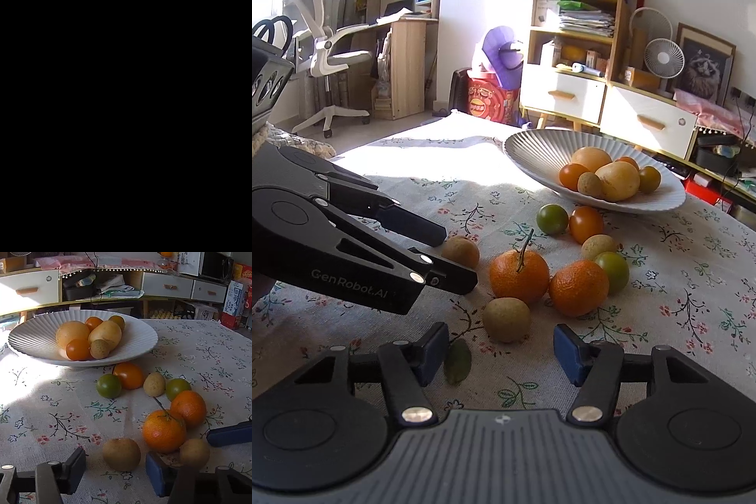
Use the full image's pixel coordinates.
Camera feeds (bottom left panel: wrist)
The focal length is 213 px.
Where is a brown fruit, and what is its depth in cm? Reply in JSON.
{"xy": [121, 454], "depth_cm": 14.7}
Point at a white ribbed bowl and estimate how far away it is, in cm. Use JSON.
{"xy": [139, 336], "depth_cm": 29.4}
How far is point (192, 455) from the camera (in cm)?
15.3
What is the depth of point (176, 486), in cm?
8.3
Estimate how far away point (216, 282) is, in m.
1.432
